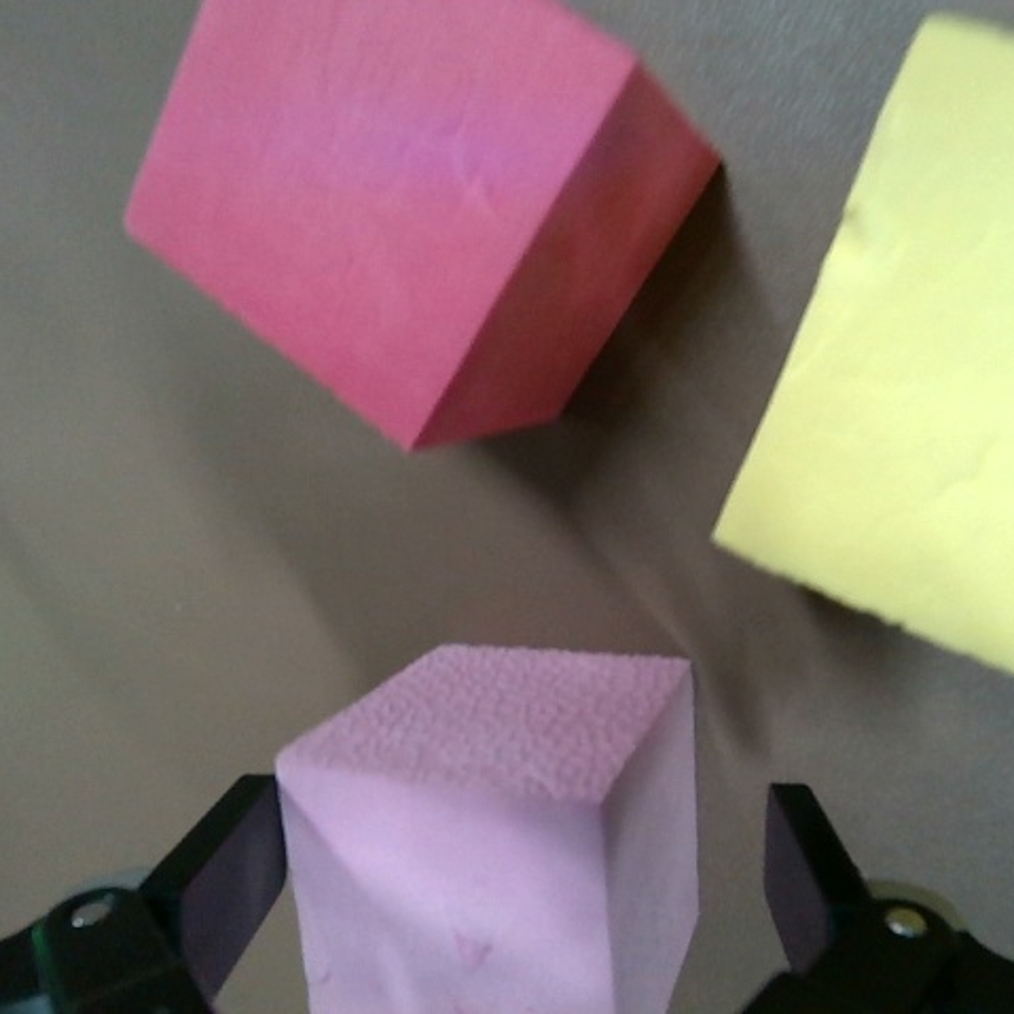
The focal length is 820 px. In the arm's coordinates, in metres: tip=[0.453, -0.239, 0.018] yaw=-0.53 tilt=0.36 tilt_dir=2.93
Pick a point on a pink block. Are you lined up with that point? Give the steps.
Pink block: pixel (432, 193)
Spot straight below the gripper: (526, 825)
Error right in the picture ≈ 0.006 m (measured in the arm's xy plane; from this camera angle, the point appears left of the landing spot)
Error up in the picture ≈ 0.112 m
Picture right, in the arm's axes = (cos(yaw), sin(yaw)) = (cos(-0.53), sin(-0.53)) = (0.863, -0.506)
Picture up, in the arm's axes = (-sin(yaw), cos(yaw)) = (0.506, 0.863)
Move = error right × picture right + error up × picture up = 0.006 × (0.863, -0.506) + 0.112 × (0.506, 0.863) = (0.062, 0.094) m
Target = tip + move = (0.453, -0.239) + (0.062, 0.094) = (0.515, -0.145) m
Length of the move = √(0.062² + 0.094²) = 0.113 m
Lined up (within 0.02 m)? 0.113 ≥ 0.02, so no
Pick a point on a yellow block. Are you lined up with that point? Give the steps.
Yellow block: pixel (998, 458)
Spot straight below the gripper: (526, 825)
Error right in the picture ≈ 0.075 m
Error up in the picture ≈ 0.080 m
Picture right, in the arm's axes = (cos(yaw), sin(yaw)) = (cos(-0.53), sin(-0.53)) = (0.863, -0.506)
Picture up, in the arm's axes = (-sin(yaw), cos(yaw)) = (0.506, 0.863)
Move = error right × picture right + error up × picture up = 0.075 × (0.863, -0.506) + 0.080 × (0.506, 0.863) = (0.105, 0.031) m
Target = tip + move = (0.453, -0.239) + (0.105, 0.031) = (0.558, -0.208) m
Length of the move = √(0.105² + 0.031²) = 0.109 m
Lined up (within 0.02 m)? 0.109 ≥ 0.02, so no
